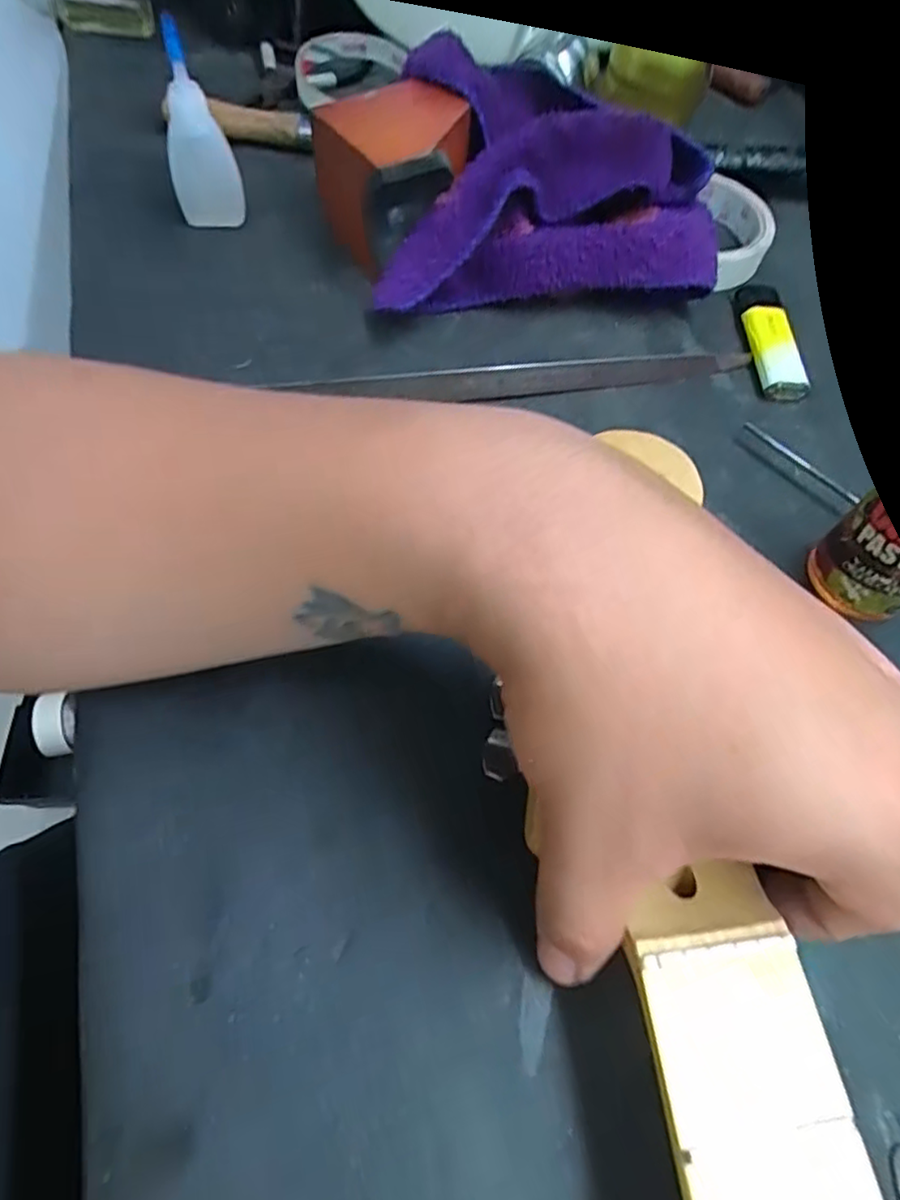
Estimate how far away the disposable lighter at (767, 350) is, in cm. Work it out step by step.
Endpoints: (750, 284), (789, 402)
Physical size: about 6.5 cm
Size in the image = sqrt((789 - 750)^2 + (402 - 284)^2) = 124 px
Focal length: about 620 px
Distance = focal length * physical size / size in the image = 620 * 6.5 / 124 = 32.5 cm
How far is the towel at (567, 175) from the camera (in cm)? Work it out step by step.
Endpoints: (376, 284), (716, 282)
Physical size: about 17.2 cm
Size in the image = sqrt((716 - 376)^2 + (284 - 282)^2) = 340 px
Distance = focal length * physical size / size in the image = 620 * 17.2 / 340 = 31.4 cm
